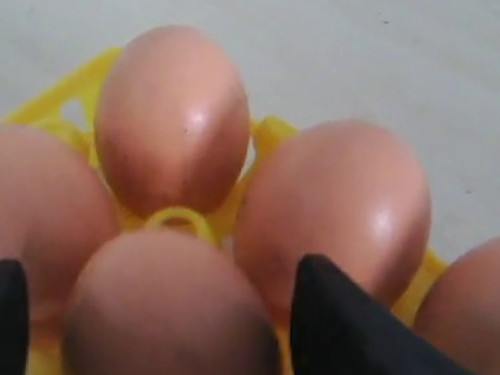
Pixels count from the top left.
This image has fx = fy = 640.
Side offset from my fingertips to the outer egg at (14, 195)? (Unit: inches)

1.2in left

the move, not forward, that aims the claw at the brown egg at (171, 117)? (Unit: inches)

0.1in right and 0.8in up

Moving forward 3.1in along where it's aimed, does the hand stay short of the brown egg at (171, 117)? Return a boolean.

False

